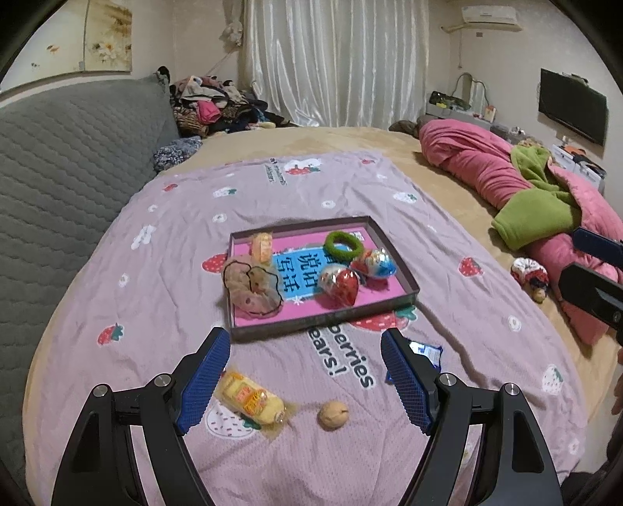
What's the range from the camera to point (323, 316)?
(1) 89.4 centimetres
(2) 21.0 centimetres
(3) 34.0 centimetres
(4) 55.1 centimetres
(3) 34.0 centimetres
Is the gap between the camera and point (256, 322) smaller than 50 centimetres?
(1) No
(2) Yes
(2) Yes
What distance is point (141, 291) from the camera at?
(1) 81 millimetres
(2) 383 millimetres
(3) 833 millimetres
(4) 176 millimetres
(2) 383 millimetres
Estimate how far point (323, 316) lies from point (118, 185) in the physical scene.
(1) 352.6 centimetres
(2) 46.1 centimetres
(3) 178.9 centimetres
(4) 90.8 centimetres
(4) 90.8 centimetres
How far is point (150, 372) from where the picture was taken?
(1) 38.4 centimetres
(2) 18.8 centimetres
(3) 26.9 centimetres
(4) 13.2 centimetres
(3) 26.9 centimetres
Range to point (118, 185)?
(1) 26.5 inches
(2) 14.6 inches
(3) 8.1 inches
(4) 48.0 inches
(1) 26.5 inches
